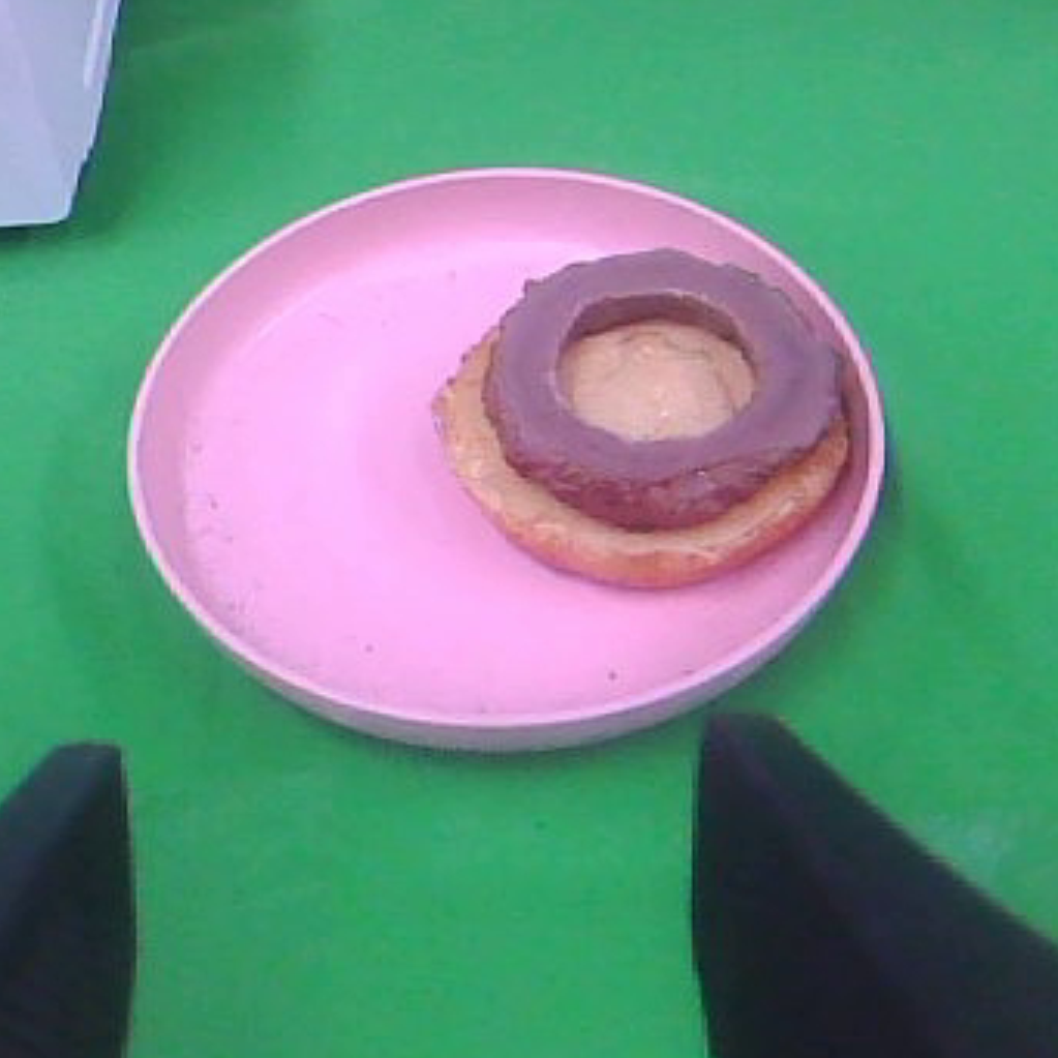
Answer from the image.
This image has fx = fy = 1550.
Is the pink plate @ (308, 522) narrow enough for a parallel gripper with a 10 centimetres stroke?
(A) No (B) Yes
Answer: (A)
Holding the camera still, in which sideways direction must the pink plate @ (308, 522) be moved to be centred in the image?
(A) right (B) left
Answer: (A)
